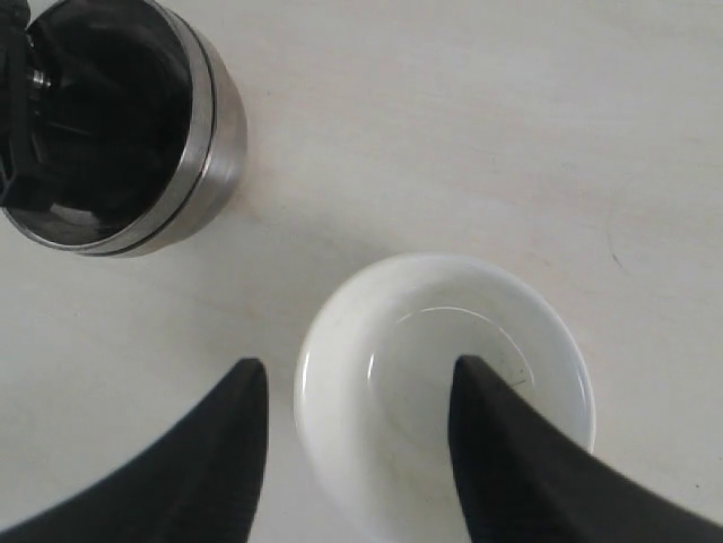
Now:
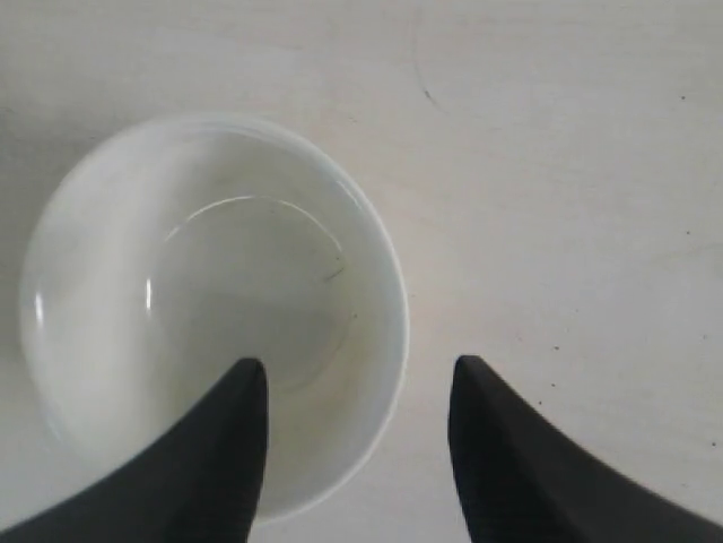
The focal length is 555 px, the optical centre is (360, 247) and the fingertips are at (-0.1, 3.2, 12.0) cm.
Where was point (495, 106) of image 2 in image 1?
[670, 277]
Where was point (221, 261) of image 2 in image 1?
[429, 352]
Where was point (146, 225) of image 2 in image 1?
[383, 316]
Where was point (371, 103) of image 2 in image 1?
[565, 255]
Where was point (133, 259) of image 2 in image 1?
[367, 338]
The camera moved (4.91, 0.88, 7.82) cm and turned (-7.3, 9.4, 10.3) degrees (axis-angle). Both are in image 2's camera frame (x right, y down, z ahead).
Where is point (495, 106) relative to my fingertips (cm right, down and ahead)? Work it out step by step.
Same point in image 1: (670, 277)
Lens distortion: small
Corrected for the turn = (670, 277) rotated by (7.3, -9.4, -10.3) degrees = (556, 162)
Shift in x = 556 - 495 = 61 px
Pixels from centre = 556 - 360 = 196 px
Depth = (focal length * move right - pixels from centre * move ahead) / shift = (555 * 4.91 - 196 * 7.82) / 61 = (2725.05 - 1532.72) / 61 = 1192.33 / 61 = 19.5 cm
Right of the camera = (x - centre x) * depth / focal length = (495 - 360) * 19.5 / 555 = 4.7 cm
Down from the camera = (y - centre y) * depth / focal length = (106 - 247) * 19.5 / 555 = -5.0 cm
From the fingertips = (right, down, depth) - fingertips = (4.7, -5.0, 19.5) - (-0.1, 3.2, 12.0) = (4.8, -8.2, 7.5) cm
Between the fingers? no
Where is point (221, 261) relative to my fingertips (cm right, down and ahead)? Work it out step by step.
Same point in image 1: (429, 352)
Lens distortion: small
Corrected for the turn = (429, 352) rotated by (7.3, -9.4, -10.3) degrees = (349, 274)
Shift in x = 349 - 221 = 128 px
Pixels from centre = 349 - 360 = -11 px
Depth = (focal length * move right - pixels from centre * move ahead) / shift = (555 * 4.91 - (-11) * 7.82) / 128 = (2725.05 - (-86.02)) / 128 = 2811.07 / 128 = 22.0 cm
Right of the camera = (x - centre x) * depth / focal length = (221 - 360) * 22.0 / 555 = -5.5 cm
Down from the camera = (y - centre y) * depth / focal length = (261 - 247) * 22.0 / 555 = 0.6 cm
From the fingertips = (right, down, depth) - fingertips = (-5.5, 0.6, 22.0) - (-0.1, 3.2, 12.0) = (-5.4, -2.6, 10.0) cm
Between the fingers? no
